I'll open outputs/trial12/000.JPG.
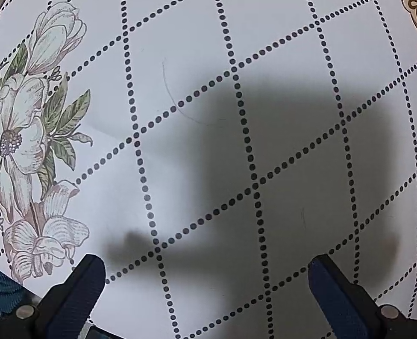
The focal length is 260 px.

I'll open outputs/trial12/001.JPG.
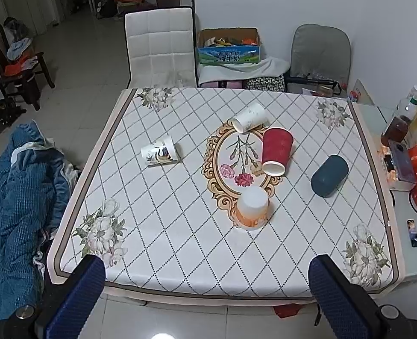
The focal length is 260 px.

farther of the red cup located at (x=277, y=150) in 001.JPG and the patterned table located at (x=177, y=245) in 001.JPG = The red cup
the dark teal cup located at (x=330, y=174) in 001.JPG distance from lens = 61.0cm
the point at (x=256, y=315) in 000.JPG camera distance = 13.6cm
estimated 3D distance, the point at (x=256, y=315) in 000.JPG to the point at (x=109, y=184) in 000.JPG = 11.3cm
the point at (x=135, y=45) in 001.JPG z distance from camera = 138.3cm
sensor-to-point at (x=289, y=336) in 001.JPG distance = 100.4cm
